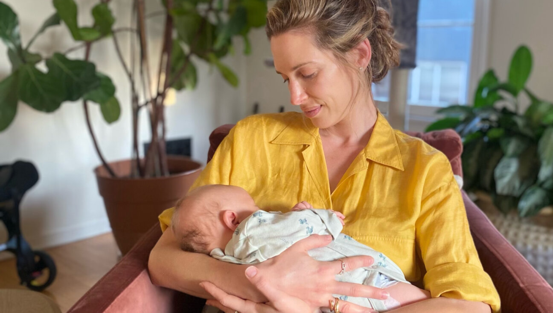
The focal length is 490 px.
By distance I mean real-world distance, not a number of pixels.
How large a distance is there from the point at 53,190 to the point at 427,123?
7.68 feet

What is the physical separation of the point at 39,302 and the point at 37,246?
1786 mm

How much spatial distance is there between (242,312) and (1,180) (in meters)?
1.75

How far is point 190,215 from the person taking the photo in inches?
44.2

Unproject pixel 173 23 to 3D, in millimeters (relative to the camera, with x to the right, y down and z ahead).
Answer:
(-551, -708, 2617)

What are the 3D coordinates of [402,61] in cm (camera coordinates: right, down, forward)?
(57, -43, 221)

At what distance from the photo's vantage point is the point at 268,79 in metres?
3.17

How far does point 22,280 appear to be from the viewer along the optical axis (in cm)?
234

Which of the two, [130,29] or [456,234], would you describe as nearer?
[456,234]

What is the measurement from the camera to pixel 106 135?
3141 mm

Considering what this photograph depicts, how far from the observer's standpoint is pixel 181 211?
115 cm

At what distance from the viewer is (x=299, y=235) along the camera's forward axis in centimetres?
106

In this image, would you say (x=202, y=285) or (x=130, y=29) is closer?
(x=202, y=285)

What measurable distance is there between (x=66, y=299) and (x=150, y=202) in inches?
22.9

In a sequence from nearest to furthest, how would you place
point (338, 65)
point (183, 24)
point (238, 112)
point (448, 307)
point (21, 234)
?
1. point (448, 307)
2. point (338, 65)
3. point (21, 234)
4. point (183, 24)
5. point (238, 112)

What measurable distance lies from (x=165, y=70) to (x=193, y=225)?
5.12 ft

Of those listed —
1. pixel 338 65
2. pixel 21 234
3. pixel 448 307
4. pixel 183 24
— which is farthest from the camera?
pixel 183 24

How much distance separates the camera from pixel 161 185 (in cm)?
238

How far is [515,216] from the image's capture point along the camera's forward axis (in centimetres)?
245

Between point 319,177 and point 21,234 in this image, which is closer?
point 319,177

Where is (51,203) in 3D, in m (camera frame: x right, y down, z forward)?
(-1.34, 0.28, 2.92)

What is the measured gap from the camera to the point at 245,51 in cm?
300

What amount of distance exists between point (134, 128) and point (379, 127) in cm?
155
